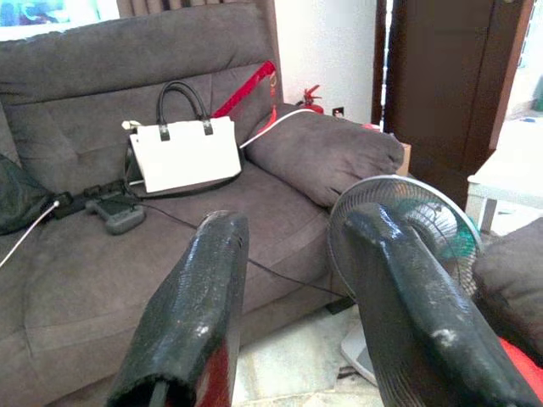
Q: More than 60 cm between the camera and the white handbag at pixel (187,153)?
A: Yes
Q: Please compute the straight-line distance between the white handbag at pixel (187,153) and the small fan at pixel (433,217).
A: Approximately 64.8 cm
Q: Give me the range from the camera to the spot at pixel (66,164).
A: Approximately 95.9 cm
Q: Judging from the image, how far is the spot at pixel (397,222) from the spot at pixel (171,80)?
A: Approximately 113.9 cm
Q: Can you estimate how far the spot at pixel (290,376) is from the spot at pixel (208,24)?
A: Approximately 108.2 cm
